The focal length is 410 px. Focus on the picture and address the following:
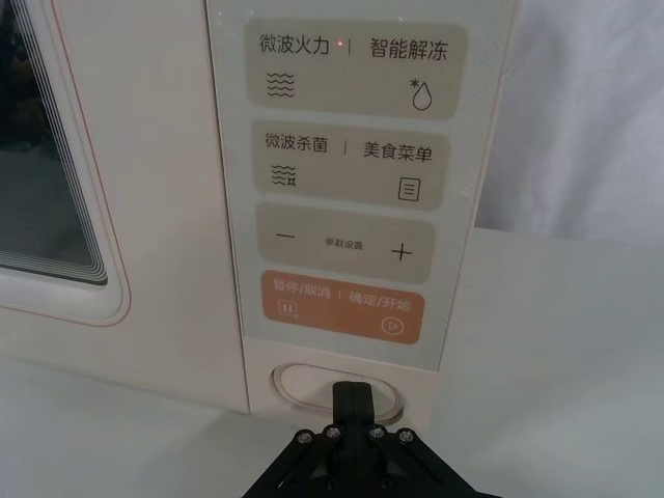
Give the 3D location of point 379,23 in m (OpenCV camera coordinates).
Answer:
(0.012, -0.057, 0.101)

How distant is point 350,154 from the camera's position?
11.9 cm

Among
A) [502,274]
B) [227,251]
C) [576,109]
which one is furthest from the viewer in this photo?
[576,109]

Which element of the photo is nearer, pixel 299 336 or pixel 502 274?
pixel 299 336

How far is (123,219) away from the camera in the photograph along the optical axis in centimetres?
15.3

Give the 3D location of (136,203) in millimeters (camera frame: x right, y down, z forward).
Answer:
(-71, -17, 148)

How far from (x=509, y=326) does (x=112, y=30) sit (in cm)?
27.0

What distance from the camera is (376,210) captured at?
0.412 feet

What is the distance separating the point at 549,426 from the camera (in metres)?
0.209

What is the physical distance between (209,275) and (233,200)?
35 millimetres

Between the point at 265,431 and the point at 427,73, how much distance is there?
176 mm

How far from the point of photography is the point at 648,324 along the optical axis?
28.2 cm

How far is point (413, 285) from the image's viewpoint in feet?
0.447

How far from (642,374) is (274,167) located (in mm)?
255

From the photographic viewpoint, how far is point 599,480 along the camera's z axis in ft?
0.609

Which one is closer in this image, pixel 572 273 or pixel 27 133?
pixel 27 133

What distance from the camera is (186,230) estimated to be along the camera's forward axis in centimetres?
14.8

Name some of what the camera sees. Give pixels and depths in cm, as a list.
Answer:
- oval button (305, 386): 17.4 cm
- orange key (342, 305): 14.7 cm
